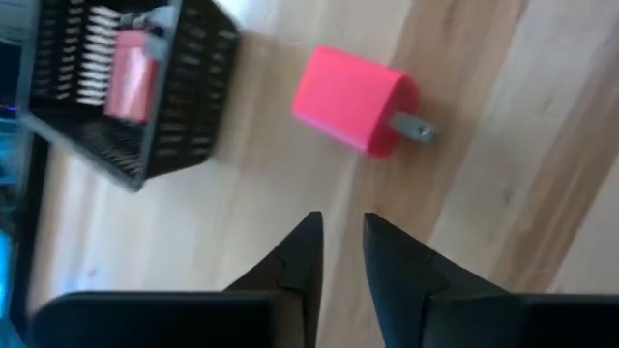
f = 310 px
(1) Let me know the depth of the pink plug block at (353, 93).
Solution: Approximately 11.8 cm.
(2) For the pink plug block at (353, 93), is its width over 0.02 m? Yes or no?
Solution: Yes.
